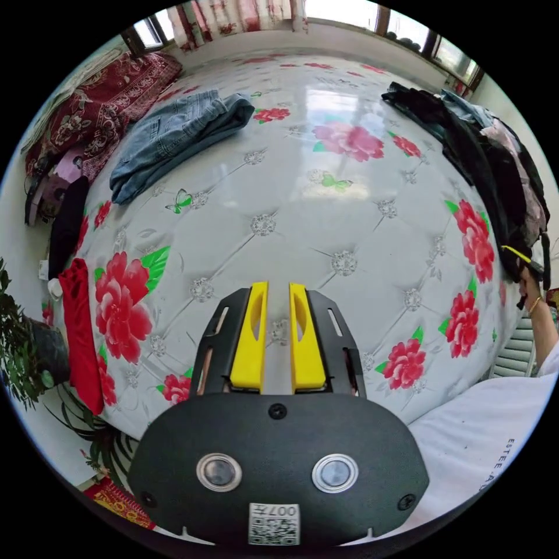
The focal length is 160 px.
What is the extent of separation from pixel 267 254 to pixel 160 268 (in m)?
0.149

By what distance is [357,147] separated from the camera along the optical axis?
0.670 ft

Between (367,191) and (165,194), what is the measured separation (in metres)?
0.313

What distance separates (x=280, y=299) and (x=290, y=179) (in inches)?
6.32

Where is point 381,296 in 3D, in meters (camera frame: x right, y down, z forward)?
(0.121, 0.016, 0.175)

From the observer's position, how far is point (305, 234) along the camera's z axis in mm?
186

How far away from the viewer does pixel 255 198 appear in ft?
0.639

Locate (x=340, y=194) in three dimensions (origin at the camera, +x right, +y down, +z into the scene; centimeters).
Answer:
(7.9, -11.8, 19.2)

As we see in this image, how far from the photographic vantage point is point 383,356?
167mm

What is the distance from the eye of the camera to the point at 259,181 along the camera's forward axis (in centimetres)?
19.9

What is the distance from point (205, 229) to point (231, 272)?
0.227ft

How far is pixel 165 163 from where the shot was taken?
7.79 inches

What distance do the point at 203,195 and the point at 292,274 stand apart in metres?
0.169

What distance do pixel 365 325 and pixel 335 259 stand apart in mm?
85

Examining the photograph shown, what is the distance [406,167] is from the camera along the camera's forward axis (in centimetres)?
19.7

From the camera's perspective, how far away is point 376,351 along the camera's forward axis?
0.168 m

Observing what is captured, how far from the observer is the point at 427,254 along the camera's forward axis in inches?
7.03

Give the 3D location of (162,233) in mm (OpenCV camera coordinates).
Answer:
(-172, -72, 194)
